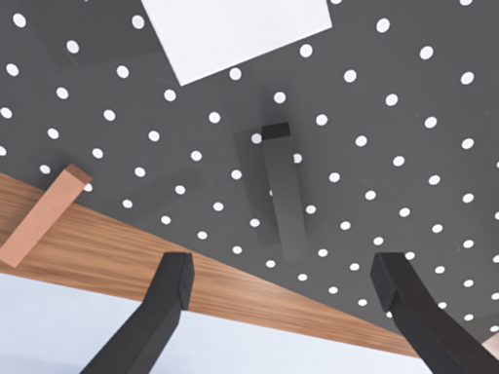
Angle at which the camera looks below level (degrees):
60
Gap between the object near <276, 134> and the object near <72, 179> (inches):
5.1
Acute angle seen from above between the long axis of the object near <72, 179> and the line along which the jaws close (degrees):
44
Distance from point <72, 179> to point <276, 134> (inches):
5.8
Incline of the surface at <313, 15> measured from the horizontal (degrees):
0
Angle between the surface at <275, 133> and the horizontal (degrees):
89
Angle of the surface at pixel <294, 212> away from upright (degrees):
90
